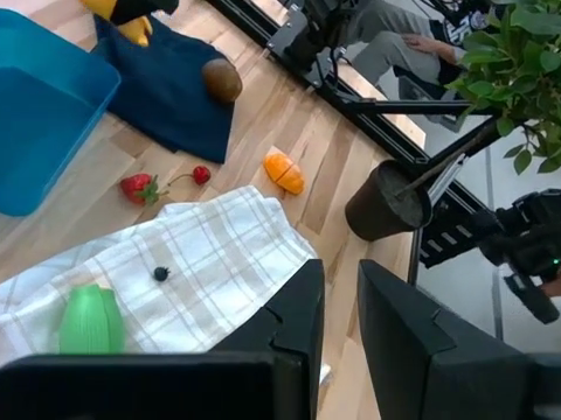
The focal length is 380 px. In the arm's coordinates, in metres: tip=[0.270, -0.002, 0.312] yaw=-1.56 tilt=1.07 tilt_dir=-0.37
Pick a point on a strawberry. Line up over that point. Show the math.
Strawberry: pixel (139, 186)
Where the gripper would land: (115, 408)
Gap right in the image ≈ -0.041 m, ignoring height (the point only appears right of the landing spot because of the viewpoint)
Gap up in the image ≈ 0.212 m
Image right, in the arm's axes = (cos(yaw), sin(yaw)) = (cos(-1.56), sin(-1.56)) = (0.011, -1.000)
Image up, in the arm's axes = (-sin(yaw), cos(yaw)) = (1.000, 0.011)
Move = gap right × image right + gap up × image up = -0.041 × (0.011, -1.000) + 0.212 × (1.000, 0.011) = (0.212, 0.043) m
Target = tip + move = (0.270, -0.002) + (0.212, 0.043) = (0.482, 0.041) m
Distance to move = √(0.212² + 0.043²) = 0.216 m
Lined up to begin with (within 0.02 m)? 0.216 ≥ 0.02, so no
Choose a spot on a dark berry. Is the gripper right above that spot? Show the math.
Dark berry: pixel (160, 272)
Where the gripper would land: (115, 408)
Gap right in the image ≈ 0.003 m
Gap up in the image ≈ 0.120 m
Image right, in the arm's axes = (cos(yaw), sin(yaw)) = (cos(-1.56), sin(-1.56)) = (0.011, -1.000)
Image up, in the arm's axes = (-sin(yaw), cos(yaw)) = (1.000, 0.011)
Move = gap right × image right + gap up × image up = 0.003 × (0.011, -1.000) + 0.120 × (1.000, 0.011) = (0.120, -0.002) m
Target = tip + move = (0.270, -0.002) + (0.120, -0.002) = (0.390, -0.004) m
Distance to move = √(0.120² + (-0.002)²) = 0.120 m
Lined up (within 0.02 m)? 0.120 ≥ 0.02, so no
